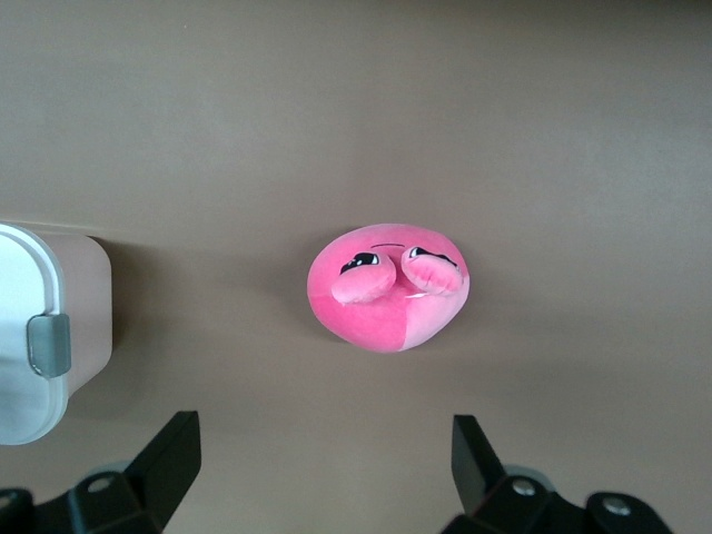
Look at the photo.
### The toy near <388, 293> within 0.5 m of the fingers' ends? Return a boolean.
True

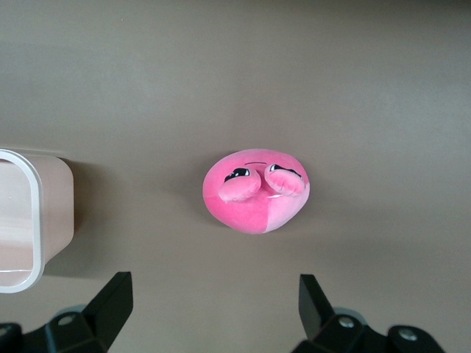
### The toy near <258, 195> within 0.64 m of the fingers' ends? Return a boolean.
True

